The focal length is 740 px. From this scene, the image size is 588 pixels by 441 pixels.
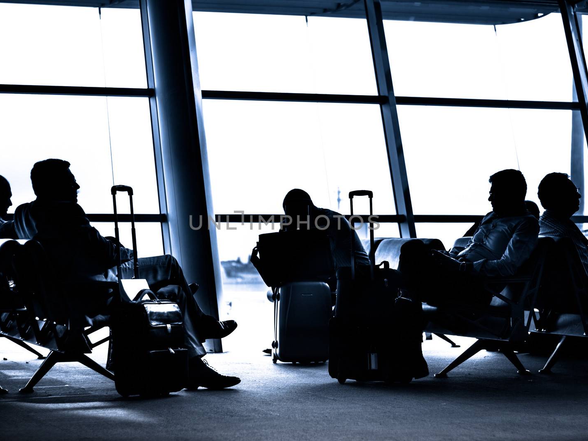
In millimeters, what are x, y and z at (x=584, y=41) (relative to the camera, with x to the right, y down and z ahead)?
(3357, -2068, 8629)

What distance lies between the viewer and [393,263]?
5159mm

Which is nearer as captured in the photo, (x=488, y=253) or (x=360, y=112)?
(x=488, y=253)

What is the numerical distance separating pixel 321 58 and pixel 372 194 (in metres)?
4.04

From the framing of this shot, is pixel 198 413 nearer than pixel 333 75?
Yes

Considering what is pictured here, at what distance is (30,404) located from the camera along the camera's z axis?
311 cm

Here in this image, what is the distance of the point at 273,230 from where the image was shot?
711 centimetres

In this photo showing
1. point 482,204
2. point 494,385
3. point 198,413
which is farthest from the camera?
point 482,204

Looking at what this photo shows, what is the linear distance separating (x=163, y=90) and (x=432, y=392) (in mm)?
4199

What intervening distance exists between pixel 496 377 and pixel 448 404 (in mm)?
1111

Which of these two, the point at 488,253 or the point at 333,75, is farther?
the point at 333,75

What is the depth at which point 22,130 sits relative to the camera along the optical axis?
653 centimetres

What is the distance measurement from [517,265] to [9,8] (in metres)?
5.28

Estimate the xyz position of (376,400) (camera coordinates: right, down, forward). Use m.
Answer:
(0.36, 0.79, 3.25)

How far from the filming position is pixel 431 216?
748cm

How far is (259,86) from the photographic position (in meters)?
7.30

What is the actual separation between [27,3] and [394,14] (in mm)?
3813

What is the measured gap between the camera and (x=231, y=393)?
11.5ft

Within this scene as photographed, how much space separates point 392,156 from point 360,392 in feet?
14.2

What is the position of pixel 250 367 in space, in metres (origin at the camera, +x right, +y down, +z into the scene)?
(-0.28, 0.96, 4.86)

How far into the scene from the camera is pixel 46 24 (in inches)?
272

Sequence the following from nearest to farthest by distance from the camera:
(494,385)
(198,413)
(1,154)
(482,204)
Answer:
(198,413) < (494,385) < (1,154) < (482,204)

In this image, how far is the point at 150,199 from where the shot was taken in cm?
680
